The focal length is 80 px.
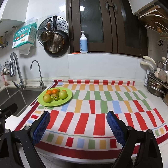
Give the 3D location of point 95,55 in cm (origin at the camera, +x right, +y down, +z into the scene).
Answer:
(8.6, -22.1, 58.3)

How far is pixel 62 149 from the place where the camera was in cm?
18.4

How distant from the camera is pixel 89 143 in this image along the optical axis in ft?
0.689

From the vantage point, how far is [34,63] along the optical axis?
640 millimetres

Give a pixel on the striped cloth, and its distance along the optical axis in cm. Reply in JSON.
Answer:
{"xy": [103, 103], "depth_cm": 41.4}

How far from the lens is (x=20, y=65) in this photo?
0.651m

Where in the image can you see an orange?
[49, 92]

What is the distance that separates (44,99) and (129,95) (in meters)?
0.539

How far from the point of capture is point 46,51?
559 millimetres

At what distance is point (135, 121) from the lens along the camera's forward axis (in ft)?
0.896

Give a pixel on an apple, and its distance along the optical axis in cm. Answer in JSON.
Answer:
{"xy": [63, 95], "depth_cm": 43.5}

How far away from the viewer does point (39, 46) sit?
56.9 centimetres

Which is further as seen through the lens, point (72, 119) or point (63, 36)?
point (63, 36)

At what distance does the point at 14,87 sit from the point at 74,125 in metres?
0.911

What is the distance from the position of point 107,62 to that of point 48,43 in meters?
0.490

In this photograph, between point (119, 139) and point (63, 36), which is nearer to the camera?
point (119, 139)

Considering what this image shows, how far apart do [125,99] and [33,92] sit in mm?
705

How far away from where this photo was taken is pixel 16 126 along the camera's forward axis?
0.760 ft

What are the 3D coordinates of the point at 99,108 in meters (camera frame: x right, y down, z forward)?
(0.077, 0.120, 0.380)

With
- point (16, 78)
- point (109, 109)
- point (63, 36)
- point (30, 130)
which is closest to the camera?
point (30, 130)
